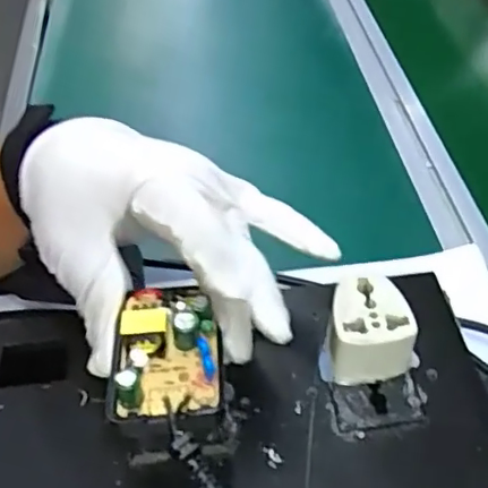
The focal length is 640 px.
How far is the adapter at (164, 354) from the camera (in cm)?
24.0
